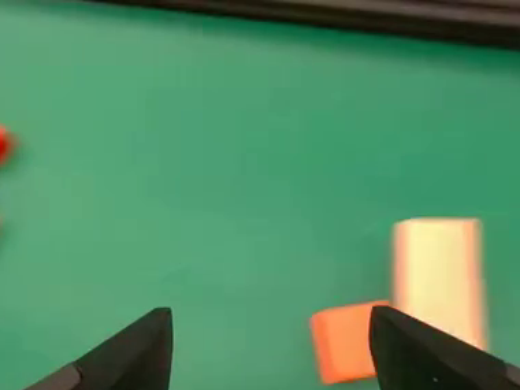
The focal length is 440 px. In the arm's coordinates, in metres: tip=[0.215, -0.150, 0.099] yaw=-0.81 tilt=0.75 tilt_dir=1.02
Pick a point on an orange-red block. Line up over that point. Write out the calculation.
Orange-red block: pixel (346, 341)
Spot straight below the gripper: (302, 365)
Gap right in the picture ~ 0.021 m
Gap up in the picture ~ 0.008 m
Picture right, in the arm's axes = (cos(yaw), sin(yaw)) = (cos(-0.81), sin(-0.81)) = (0.689, -0.724)
Picture up, in the arm's axes = (-sin(yaw), cos(yaw)) = (0.724, 0.689)
Move = gap right * picture right + gap up * picture up = 0.021 * (0.689, -0.724) + 0.008 * (0.724, 0.689) = (0.020, -0.010) m
Goal = tip + move = (0.215, -0.150) + (0.020, -0.010) = (0.235, -0.160) m
Distance to move = sqrt(0.020**2 + (-0.010)**2) = 0.022 m
Lined up already (within 0.02 m)? 0.022 >= 0.02, so no
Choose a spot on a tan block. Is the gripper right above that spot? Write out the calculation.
Tan block: pixel (441, 274)
Spot straight below the gripper: (302, 365)
Gap right in the picture ~ 0.062 m
Gap up in the picture ~ 0.033 m
Picture right, in the arm's axes = (cos(yaw), sin(yaw)) = (cos(-0.81), sin(-0.81)) = (0.689, -0.724)
Picture up, in the arm's axes = (-sin(yaw), cos(yaw)) = (0.724, 0.689)
Move = gap right * picture right + gap up * picture up = 0.062 * (0.689, -0.724) + 0.033 * (0.724, 0.689) = (0.067, -0.022) m
Goal = tip + move = (0.215, -0.150) + (0.067, -0.022) = (0.282, -0.172) m
Distance to move = sqrt(0.067**2 + (-0.022)**2) = 0.071 m
Lined up (within 0.02 m)? 0.071 >= 0.02, so no
